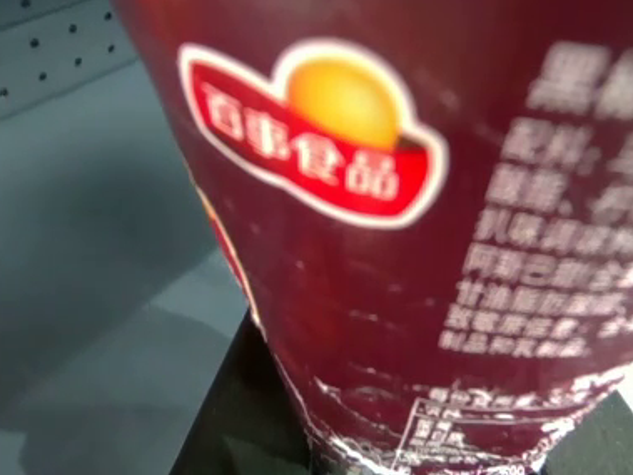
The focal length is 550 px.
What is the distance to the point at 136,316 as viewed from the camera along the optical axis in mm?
275

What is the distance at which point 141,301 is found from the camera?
280 mm

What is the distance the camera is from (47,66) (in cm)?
33.0

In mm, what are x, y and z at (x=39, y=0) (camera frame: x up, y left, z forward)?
(126, 147, 302)

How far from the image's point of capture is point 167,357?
266mm

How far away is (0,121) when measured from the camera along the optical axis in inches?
12.76

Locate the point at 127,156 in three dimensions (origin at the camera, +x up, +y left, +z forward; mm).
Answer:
(48, 112, 335)

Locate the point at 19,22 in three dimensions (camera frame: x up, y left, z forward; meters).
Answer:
(0.114, 0.157, 0.301)

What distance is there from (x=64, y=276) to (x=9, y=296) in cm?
2.5

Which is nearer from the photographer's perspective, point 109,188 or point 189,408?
point 189,408

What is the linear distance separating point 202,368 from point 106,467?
0.060 m

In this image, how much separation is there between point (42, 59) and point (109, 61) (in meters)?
0.047

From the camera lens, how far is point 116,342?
264mm

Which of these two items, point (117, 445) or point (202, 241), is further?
point (202, 241)

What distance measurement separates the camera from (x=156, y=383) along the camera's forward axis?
256 mm

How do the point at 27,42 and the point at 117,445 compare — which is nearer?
the point at 117,445

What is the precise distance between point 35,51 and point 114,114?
54 mm

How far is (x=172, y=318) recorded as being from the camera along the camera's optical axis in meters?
0.279

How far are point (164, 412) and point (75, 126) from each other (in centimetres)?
18.7

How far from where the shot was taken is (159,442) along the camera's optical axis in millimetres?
240

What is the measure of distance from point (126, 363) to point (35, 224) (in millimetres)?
92
